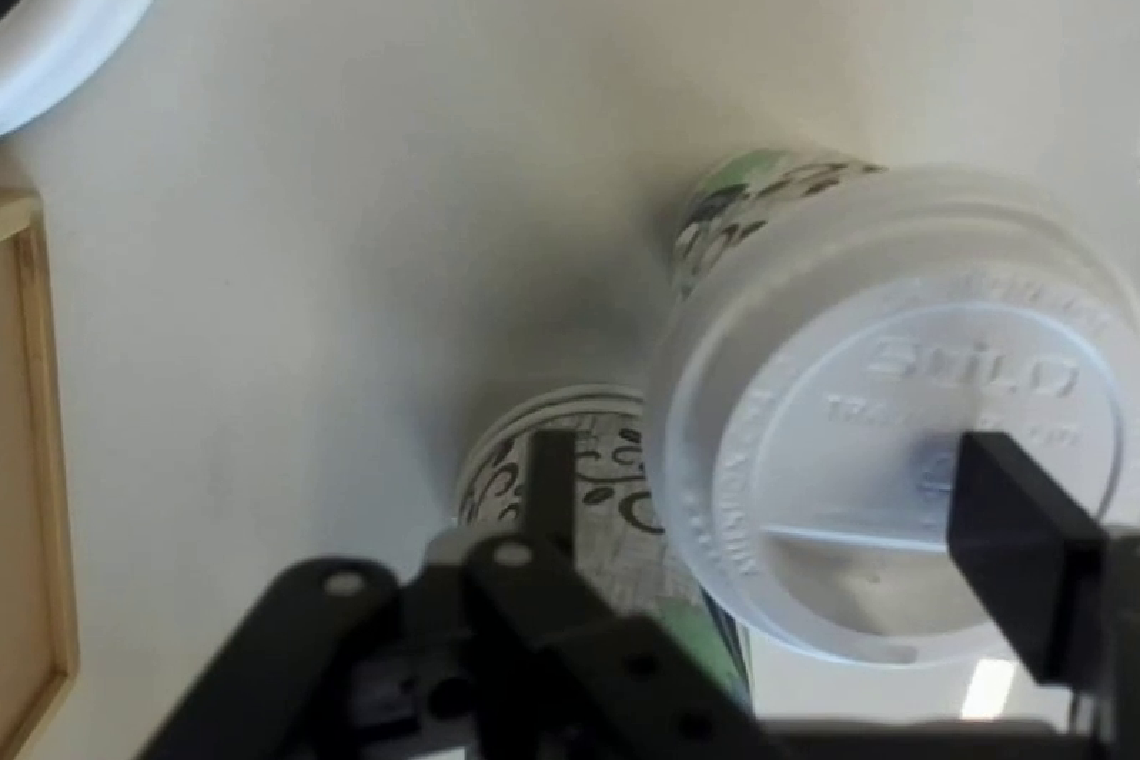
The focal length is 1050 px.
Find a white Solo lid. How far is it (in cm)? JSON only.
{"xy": [913, 317], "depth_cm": 16.0}
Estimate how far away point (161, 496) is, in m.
0.325
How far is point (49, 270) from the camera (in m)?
0.295
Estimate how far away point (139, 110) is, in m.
0.276
